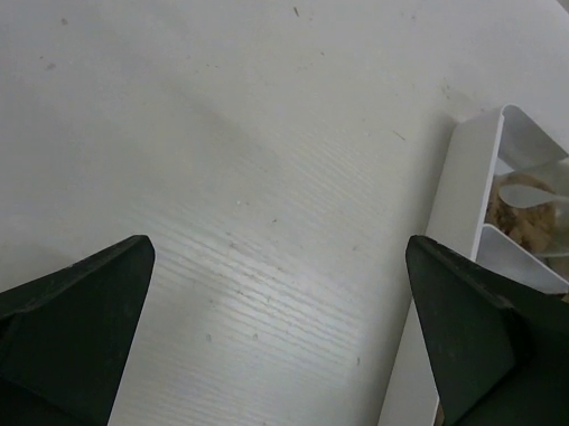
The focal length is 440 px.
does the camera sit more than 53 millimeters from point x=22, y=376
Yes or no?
yes

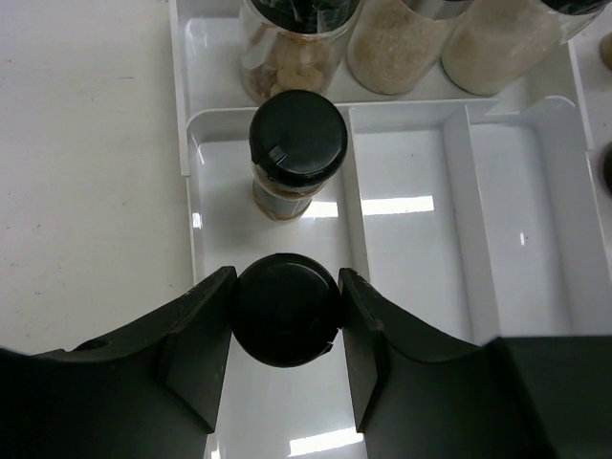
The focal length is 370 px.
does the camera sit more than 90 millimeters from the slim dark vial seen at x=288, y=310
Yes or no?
yes

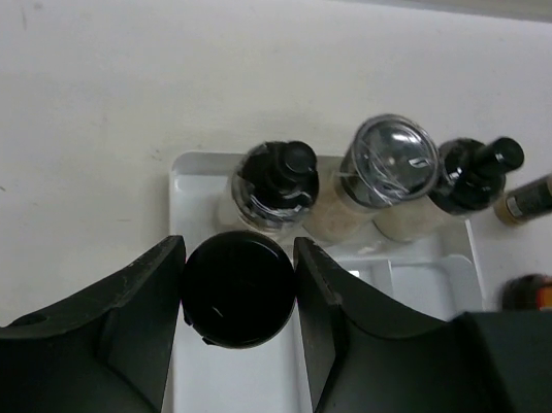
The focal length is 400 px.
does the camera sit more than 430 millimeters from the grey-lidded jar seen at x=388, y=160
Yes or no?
no

